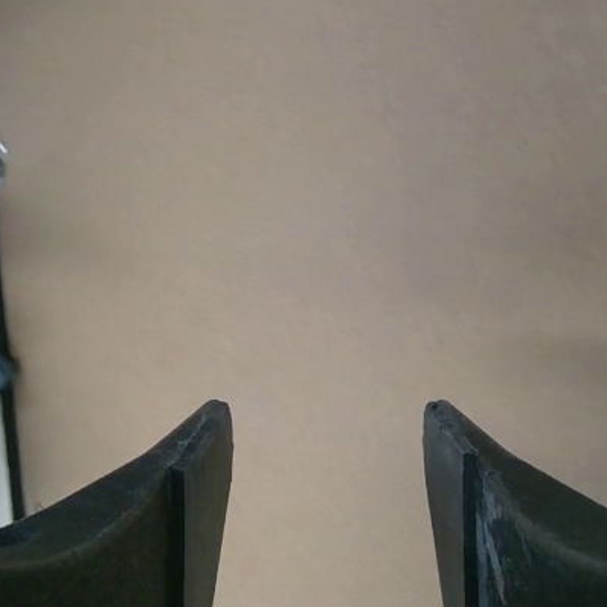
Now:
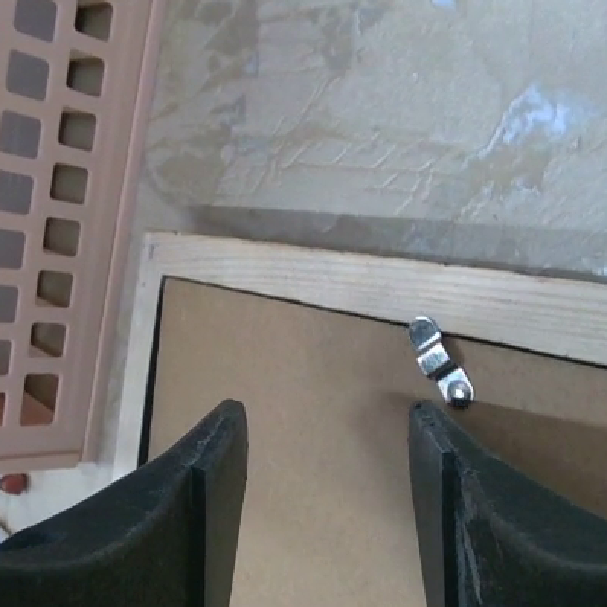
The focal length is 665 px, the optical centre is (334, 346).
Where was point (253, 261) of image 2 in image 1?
out of view
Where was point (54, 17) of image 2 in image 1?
out of view
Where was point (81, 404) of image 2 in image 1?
out of view
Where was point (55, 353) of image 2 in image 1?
out of view
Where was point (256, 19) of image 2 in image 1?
out of view
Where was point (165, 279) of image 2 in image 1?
out of view
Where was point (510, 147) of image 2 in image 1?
out of view
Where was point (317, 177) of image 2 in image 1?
out of view
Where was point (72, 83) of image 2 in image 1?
out of view
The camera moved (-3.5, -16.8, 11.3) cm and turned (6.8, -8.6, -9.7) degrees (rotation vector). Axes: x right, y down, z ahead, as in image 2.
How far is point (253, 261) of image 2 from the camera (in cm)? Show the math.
Same point in image 1: out of view, so can't triangulate
Depth: about 19.2 cm
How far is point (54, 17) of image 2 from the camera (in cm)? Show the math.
Same point in image 1: out of view, so can't triangulate
Depth: about 23.0 cm
